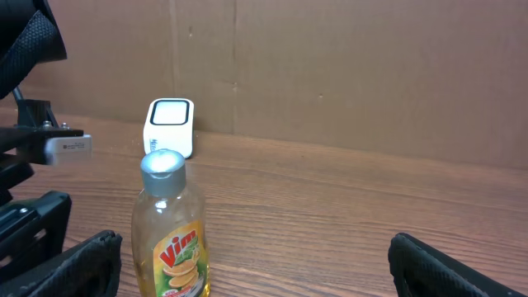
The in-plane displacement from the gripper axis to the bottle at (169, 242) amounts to 3 inches to the left and 3 inches down.
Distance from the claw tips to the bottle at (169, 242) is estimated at 5 inches.
